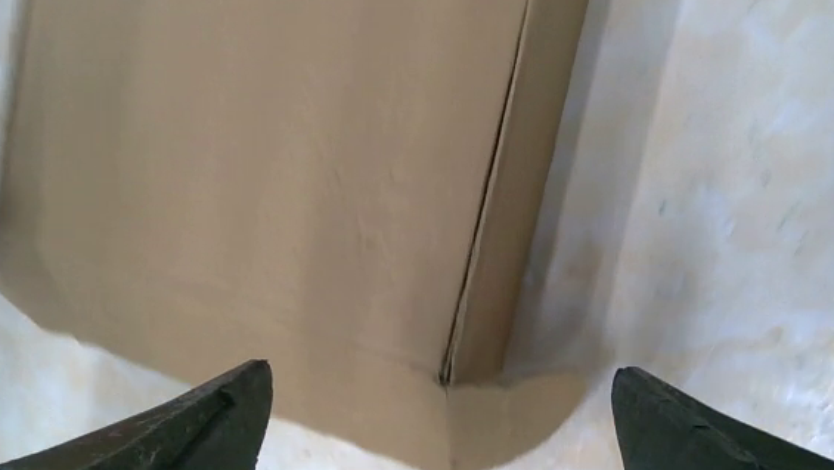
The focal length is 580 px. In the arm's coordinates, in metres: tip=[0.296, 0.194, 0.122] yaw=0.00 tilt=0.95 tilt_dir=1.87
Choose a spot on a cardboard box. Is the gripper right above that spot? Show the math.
Cardboard box: pixel (278, 152)
Going straight down, the gripper lands at: (534, 355)
Gap right in the image ≈ -0.088 m
Gap up in the image ≈ 0.080 m
Image right, in the arm's axes = (cos(yaw), sin(yaw)) = (cos(0.00), sin(0.00)) = (1.000, 0.000)
Image up, in the arm's axes = (-sin(yaw), cos(yaw)) = (0.000, 1.000)
Move = gap right × image right + gap up × image up = -0.088 × (1.000, 0.000) + 0.080 × (0.000, 1.000) = (-0.088, 0.080) m
Target = tip + move = (0.296, 0.194) + (-0.088, 0.080) = (0.208, 0.274) m
Distance to move = √((-0.088)² + 0.080²) = 0.119 m
Lined up (within 0.02 m)? 0.119 ≥ 0.02, so no
